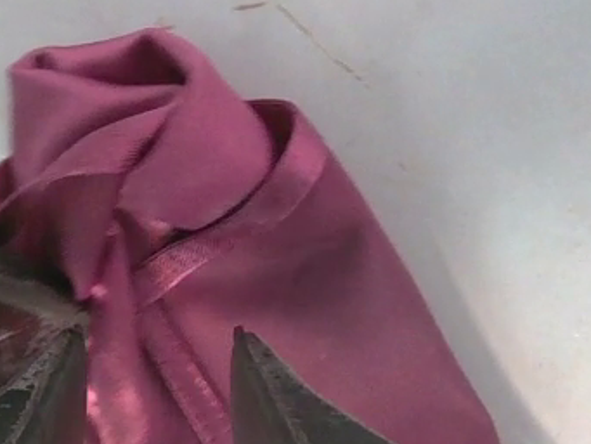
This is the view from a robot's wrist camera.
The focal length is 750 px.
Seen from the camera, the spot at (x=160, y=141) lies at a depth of 5.7 inches.
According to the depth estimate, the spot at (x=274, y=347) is 6.6 inches from the camera.
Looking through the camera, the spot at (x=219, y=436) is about 6.8 inches away.
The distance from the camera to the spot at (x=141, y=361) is 6.7 inches.
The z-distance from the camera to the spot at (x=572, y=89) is 6.5 inches.
